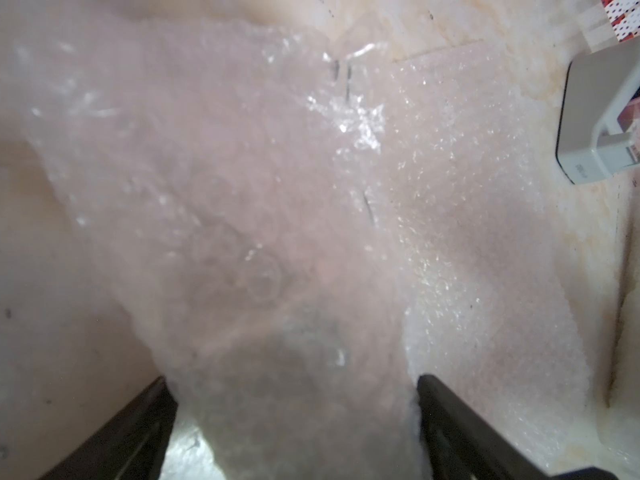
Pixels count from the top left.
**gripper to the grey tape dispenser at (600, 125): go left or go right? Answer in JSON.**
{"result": "right"}

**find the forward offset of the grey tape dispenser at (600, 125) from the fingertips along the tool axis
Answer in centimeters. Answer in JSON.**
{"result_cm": 18.7}

